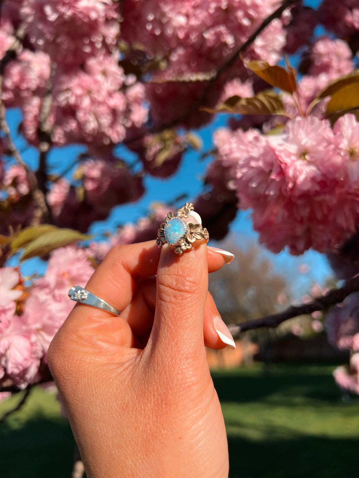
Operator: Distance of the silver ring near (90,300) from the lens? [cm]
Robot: About 16 cm.
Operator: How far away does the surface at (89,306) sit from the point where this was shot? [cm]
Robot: I'd estimate 16 cm.
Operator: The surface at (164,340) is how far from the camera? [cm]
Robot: Around 13 cm.
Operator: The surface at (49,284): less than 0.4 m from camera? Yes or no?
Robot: Yes
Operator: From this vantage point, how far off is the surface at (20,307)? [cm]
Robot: 18 cm.
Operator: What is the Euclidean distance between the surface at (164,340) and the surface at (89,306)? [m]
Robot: I get 0.04 m.
